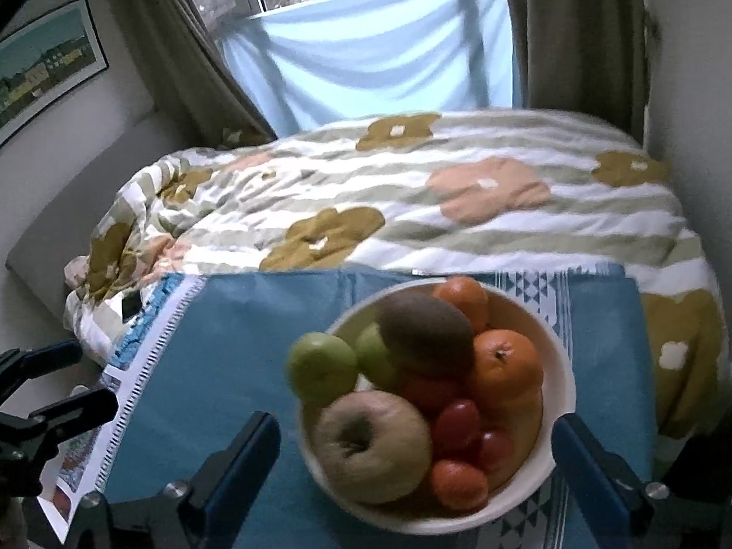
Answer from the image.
(1) If the hand sits mid-frame, which side of it, left or right, has more room to spare because of the white bowl seen at (510, 314)?
Solution: left
(2) Which would hide a larger part of the camera image when carried close to the lens, the kiwi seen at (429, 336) or the red tomato seen at (454, 430)?
Solution: the kiwi
(3) Would you need to subtract from the white bowl seen at (510, 314)'s x-coordinate to reach the centre's x?
Solution: yes
(4) Which side of the green apple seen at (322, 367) would I tap, right or left as seen in the image, to move it farther from the red tomato seen at (454, 430)?
Solution: right
(5) If a wiper moved leftward across the whole photo, which would it pass later, the green apple or the red tomato seen at (454, 430)?
Solution: the green apple
(6) Taking image rows numbered from the bottom, is the row of the kiwi minus the row of the red tomato seen at (454, 430) negative or positive?
Solution: positive
